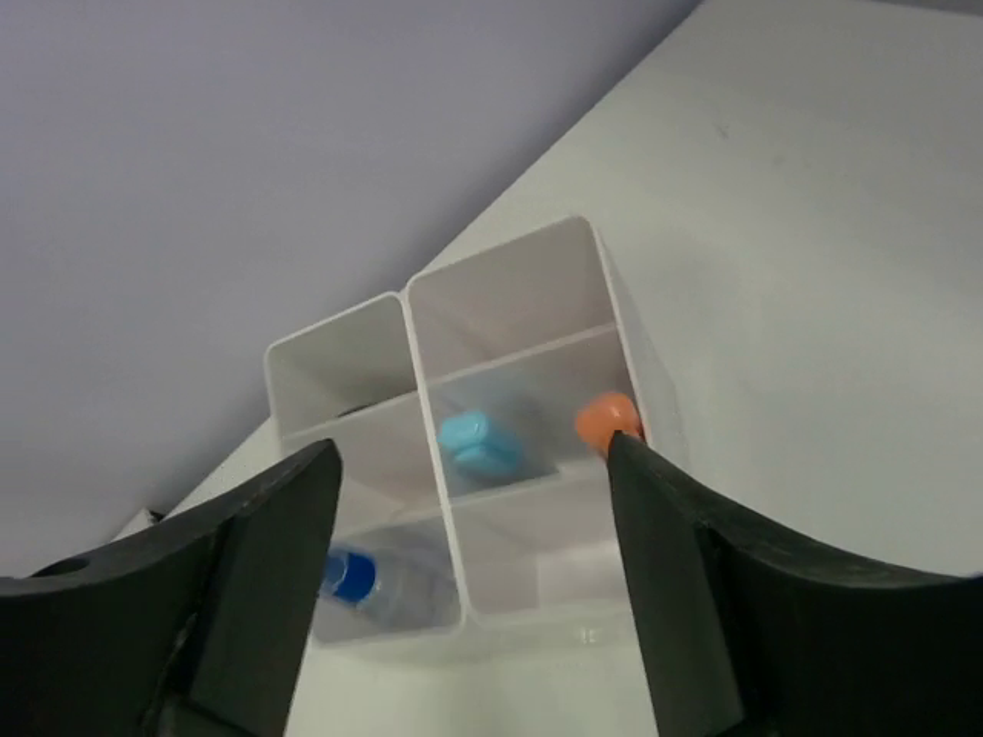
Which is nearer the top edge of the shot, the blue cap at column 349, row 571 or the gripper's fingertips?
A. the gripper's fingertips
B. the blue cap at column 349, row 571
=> A
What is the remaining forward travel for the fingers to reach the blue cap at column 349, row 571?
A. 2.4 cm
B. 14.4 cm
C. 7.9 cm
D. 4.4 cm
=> A
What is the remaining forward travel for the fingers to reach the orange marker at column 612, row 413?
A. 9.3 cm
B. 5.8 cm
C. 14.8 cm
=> B
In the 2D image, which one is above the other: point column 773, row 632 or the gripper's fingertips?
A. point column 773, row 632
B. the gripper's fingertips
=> B
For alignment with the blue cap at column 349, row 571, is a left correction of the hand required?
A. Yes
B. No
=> A
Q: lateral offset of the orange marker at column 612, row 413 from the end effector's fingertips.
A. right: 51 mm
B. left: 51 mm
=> A
